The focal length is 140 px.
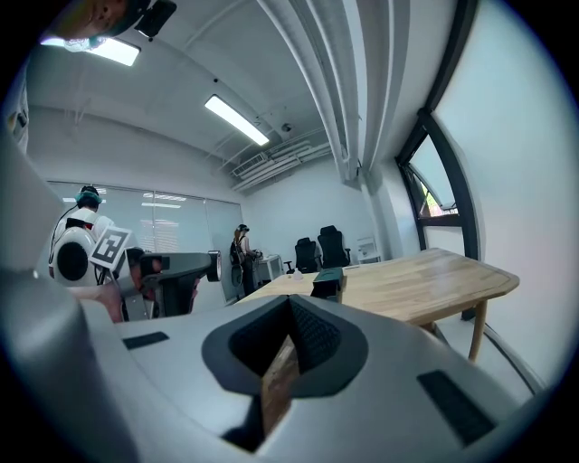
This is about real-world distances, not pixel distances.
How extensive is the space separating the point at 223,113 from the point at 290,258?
318.3 cm

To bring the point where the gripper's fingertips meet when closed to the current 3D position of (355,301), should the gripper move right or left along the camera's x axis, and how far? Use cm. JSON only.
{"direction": "right", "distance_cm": 29.4}

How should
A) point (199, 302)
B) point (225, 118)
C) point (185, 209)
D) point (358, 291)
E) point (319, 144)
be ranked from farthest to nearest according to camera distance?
point (319, 144)
point (185, 209)
point (199, 302)
point (225, 118)
point (358, 291)

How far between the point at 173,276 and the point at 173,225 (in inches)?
112.87

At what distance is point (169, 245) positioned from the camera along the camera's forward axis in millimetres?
2016

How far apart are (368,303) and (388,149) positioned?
1683 millimetres

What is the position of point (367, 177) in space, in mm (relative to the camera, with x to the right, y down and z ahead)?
(1562, -1024, 2445)

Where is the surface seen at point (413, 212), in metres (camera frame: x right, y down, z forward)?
(1.621, -0.215, 1.423)

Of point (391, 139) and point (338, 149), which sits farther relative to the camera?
point (338, 149)

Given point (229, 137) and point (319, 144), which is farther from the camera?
point (319, 144)

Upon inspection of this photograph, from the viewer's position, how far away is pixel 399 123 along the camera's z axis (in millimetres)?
814

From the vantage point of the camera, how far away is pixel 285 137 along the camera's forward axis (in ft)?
9.091

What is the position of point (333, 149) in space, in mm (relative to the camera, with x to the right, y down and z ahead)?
(541, -989, 1532)

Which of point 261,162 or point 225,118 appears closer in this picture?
point 225,118

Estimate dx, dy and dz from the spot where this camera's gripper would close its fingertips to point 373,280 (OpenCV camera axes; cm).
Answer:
(47.1, 24.1, 56.2)

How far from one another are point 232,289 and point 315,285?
2.884m

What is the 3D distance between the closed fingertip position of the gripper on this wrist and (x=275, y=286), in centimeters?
103.5

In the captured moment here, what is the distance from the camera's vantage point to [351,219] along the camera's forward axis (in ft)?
9.247

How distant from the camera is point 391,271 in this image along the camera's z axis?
698 mm

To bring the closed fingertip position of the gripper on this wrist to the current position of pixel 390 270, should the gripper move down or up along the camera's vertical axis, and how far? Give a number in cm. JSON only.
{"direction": "down", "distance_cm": 21.0}

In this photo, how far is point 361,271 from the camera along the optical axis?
34.26 inches

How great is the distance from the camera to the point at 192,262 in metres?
0.173

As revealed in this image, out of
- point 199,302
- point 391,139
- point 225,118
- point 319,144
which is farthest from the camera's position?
point 319,144

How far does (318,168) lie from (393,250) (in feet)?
7.863

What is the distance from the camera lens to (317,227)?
3.119m

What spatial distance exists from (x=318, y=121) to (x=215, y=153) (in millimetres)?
2537

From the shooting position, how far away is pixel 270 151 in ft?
9.763
